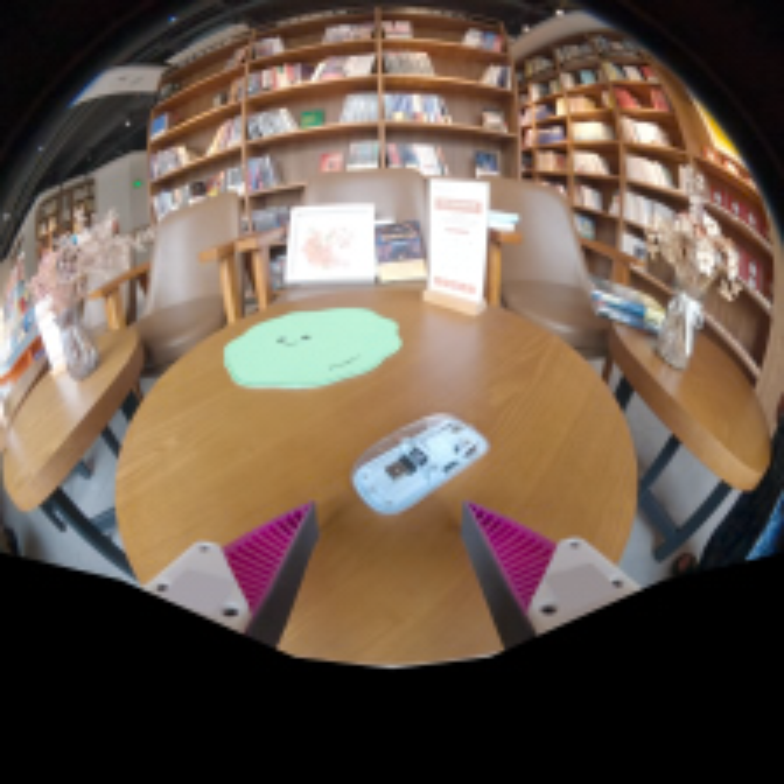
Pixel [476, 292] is 3.5 centimetres above the tabletop.
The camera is 19.9 centimetres above the tabletop.
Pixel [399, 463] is 1.6 centimetres above the tabletop.
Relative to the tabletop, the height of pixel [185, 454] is 0.0 centimetres.
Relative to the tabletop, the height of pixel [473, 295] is 2.8 centimetres.
